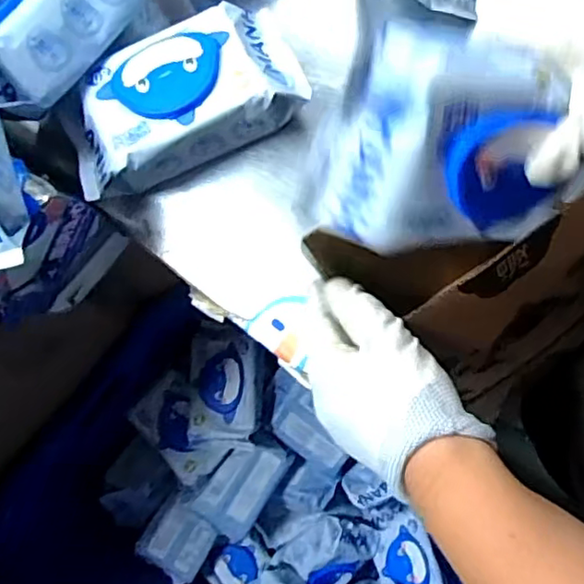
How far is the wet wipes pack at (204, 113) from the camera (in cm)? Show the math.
Edges: (77, 163), (298, 59)
Actual span ≈ 22.5 cm
Apparent span = √((298 - 77)² + (163 - 59)²) = 244 px
Focal length ≈ 610 px
Distance from the camera = focal length · actual span / apparent span = 610 · 22.5 / 244 = 56.2 cm
